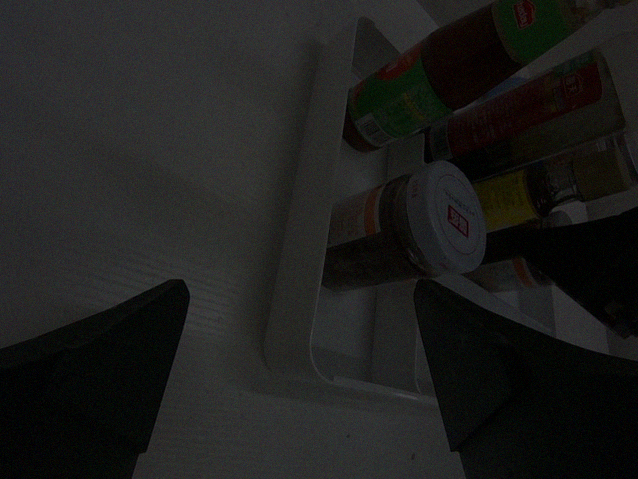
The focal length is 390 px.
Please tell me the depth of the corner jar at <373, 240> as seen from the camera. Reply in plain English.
21.2 cm from the camera.
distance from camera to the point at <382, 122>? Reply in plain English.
The point at <382, 122> sits about 28.2 cm away.
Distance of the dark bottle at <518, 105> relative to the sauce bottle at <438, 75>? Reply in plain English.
approx 8.3 cm
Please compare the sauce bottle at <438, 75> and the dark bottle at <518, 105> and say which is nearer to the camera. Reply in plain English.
The sauce bottle is nearer.
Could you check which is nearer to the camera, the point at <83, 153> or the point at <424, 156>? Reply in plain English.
The nearer one is the point at <83, 153>.
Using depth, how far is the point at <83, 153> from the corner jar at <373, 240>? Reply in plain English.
roughly 15.0 cm
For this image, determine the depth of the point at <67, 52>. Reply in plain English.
It's 18.8 cm away.
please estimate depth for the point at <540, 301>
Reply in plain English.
Roughly 45.3 cm from the viewpoint.
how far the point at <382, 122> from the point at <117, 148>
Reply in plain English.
That's roughly 17.8 cm.
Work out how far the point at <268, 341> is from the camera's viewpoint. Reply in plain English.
It's 21.9 cm away.
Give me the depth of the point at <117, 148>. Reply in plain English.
The camera is 19.3 cm from the point at <117, 148>.
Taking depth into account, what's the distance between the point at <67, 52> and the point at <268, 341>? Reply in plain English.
Straight line: 17.9 cm.
